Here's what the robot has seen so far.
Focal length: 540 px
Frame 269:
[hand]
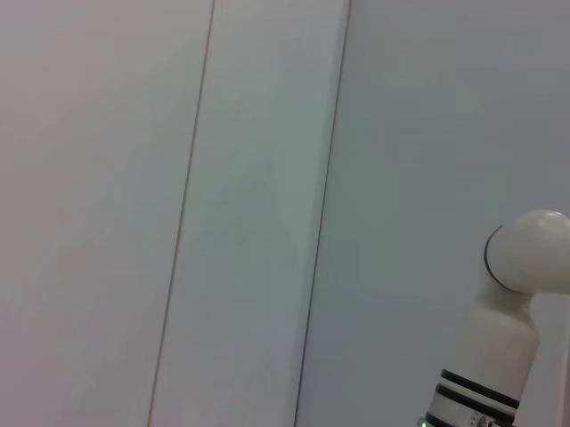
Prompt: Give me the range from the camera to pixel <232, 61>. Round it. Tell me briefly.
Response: Pixel <232, 61> appears at a camera distance of 66 cm.

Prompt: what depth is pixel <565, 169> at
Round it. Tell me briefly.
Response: The camera is separated from pixel <565, 169> by 78 cm.

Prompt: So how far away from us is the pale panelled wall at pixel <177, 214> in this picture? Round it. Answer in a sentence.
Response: The distance from the camera to the pale panelled wall at pixel <177, 214> is 59 cm.

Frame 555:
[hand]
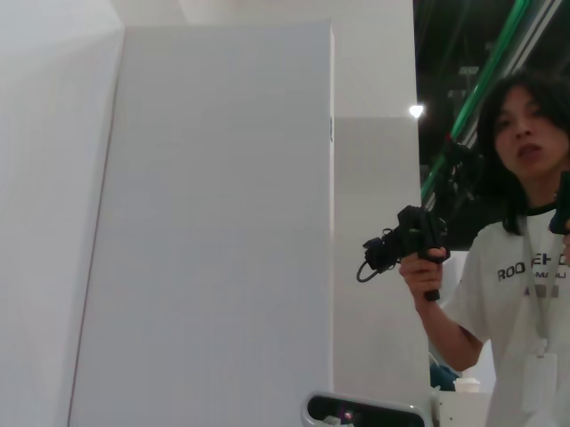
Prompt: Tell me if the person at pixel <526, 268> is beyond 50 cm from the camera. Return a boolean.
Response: true

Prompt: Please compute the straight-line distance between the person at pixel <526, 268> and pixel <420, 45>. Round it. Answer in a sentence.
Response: As the crow flies, the person at pixel <526, 268> to pixel <420, 45> is 398 cm.

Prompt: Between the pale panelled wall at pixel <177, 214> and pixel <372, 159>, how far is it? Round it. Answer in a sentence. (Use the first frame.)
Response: Measured point to point, pixel <372, 159> and the pale panelled wall at pixel <177, 214> are 44 cm apart.

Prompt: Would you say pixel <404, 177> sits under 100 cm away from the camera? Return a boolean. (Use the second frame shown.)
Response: false

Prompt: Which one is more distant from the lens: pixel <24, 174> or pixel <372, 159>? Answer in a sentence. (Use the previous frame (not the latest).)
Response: Between pixel <24, 174> and pixel <372, 159>, the greater distance from the camera belongs to pixel <372, 159>.

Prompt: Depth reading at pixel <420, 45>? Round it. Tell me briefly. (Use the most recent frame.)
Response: The range from the camera to pixel <420, 45> is 459 cm.

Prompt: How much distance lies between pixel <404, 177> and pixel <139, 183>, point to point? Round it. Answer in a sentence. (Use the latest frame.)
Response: A straight line from pixel <404, 177> to pixel <139, 183> would be 128 cm long.

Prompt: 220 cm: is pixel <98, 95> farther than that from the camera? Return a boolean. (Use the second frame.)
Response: false

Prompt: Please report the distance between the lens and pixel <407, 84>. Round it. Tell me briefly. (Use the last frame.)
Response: The distance from the camera to pixel <407, 84> is 211 cm.

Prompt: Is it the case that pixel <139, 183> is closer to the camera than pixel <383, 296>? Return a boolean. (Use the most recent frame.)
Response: true

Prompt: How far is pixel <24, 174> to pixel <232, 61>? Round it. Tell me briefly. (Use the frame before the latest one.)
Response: Straight-line distance, pixel <24, 174> to pixel <232, 61>: 32 cm.

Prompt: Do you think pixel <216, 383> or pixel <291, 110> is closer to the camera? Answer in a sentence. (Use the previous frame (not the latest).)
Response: Of pixel <216, 383> and pixel <291, 110>, the camera is closer to pixel <216, 383>.

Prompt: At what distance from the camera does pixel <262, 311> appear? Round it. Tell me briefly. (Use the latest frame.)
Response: Pixel <262, 311> is at a depth of 83 cm.

